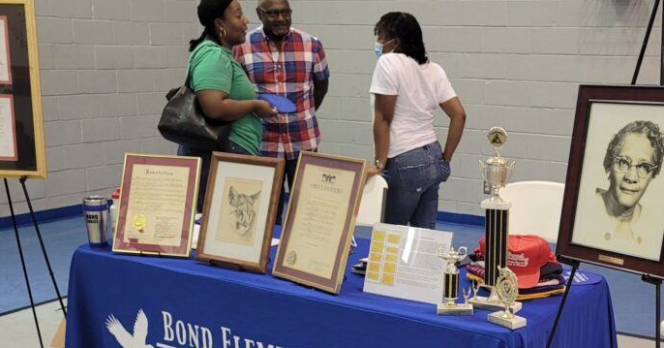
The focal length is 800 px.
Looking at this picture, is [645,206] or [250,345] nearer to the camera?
[645,206]

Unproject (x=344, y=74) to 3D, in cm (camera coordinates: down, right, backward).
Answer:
(-74, 9, -601)

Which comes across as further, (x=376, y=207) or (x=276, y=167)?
(x=376, y=207)

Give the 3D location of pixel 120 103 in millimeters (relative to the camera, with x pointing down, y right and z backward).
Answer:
(-554, -1659, -6298)

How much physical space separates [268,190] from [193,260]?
1.10ft

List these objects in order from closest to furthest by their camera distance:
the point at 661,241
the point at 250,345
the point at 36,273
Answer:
the point at 661,241, the point at 250,345, the point at 36,273

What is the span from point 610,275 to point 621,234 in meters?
2.88

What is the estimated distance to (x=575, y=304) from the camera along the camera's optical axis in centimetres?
196

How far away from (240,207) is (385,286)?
493mm

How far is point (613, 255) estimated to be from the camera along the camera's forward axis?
171 cm

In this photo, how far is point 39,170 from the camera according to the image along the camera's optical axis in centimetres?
298

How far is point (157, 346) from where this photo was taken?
2.30 meters

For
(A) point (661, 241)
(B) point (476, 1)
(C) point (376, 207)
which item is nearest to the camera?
(A) point (661, 241)

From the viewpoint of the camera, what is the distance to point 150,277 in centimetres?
229

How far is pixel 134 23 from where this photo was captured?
20.7 feet

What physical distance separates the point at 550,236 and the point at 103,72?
168 inches

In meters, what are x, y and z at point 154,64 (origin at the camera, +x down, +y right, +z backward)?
(-0.89, -1.44, -6.54)

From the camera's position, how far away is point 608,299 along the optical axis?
214 cm

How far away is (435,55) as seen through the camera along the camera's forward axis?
18.4 ft

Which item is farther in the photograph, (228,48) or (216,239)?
(228,48)

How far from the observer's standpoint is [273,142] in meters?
3.75

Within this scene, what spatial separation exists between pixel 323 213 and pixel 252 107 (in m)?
1.15

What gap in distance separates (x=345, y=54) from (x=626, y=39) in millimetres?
2010
